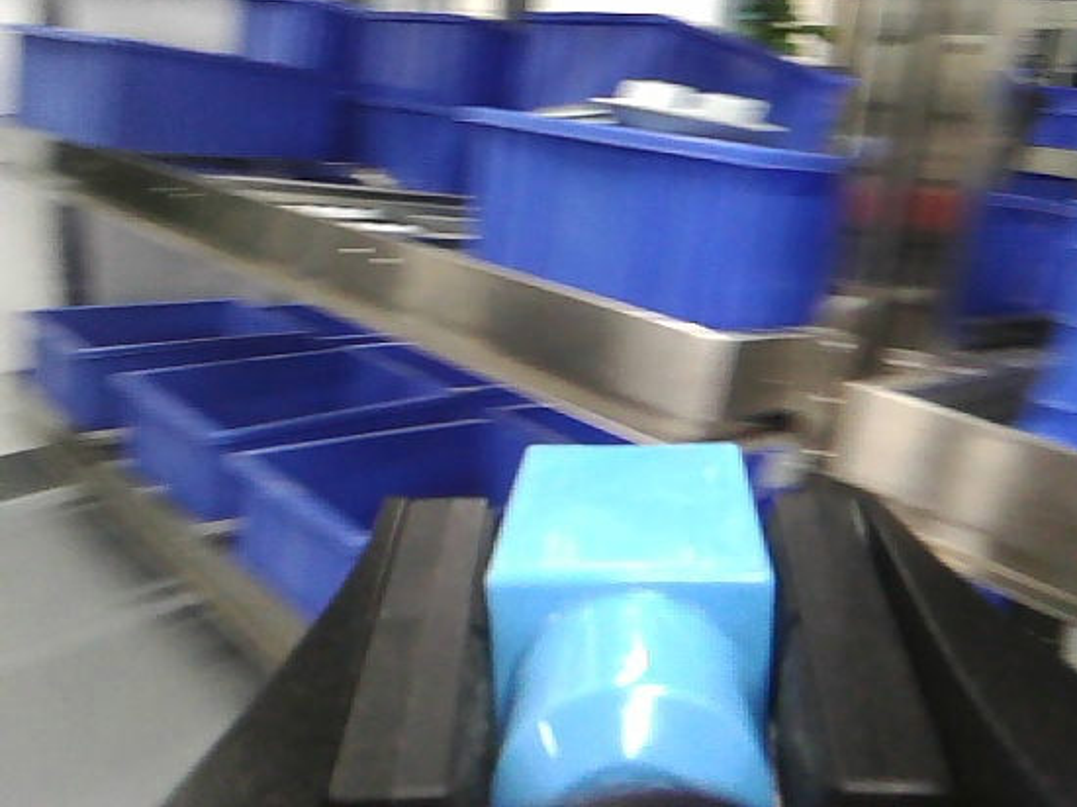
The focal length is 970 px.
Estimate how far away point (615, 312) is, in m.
0.786
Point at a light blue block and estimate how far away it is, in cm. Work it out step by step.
Location: (631, 543)
Edge pixels: (488, 627), (774, 624)
Size in the image = sqrt((774 - 488)**2 + (627 - 624)**2) = 286 px
Physical size ~ 2.9 cm
Depth = focal length * physical size / size in the image = 970 * 2.9 / 286 = 9.8 cm
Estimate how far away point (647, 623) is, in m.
0.096
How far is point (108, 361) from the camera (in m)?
1.772
